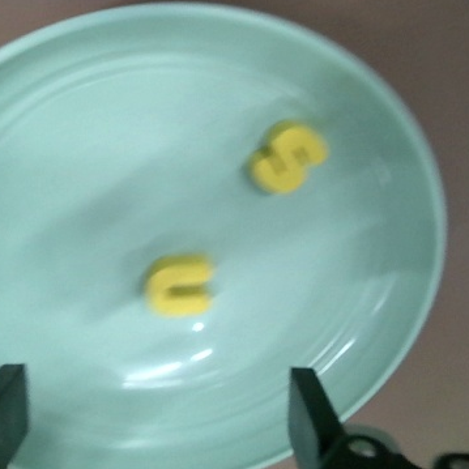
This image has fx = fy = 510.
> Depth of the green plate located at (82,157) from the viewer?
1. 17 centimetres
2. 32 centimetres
1.
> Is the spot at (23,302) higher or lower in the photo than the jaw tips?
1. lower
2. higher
2.
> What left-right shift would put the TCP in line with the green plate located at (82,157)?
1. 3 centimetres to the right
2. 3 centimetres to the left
2.
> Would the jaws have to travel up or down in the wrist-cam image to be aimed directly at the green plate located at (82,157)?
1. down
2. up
2.
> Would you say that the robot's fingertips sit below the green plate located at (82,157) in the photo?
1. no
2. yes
2.
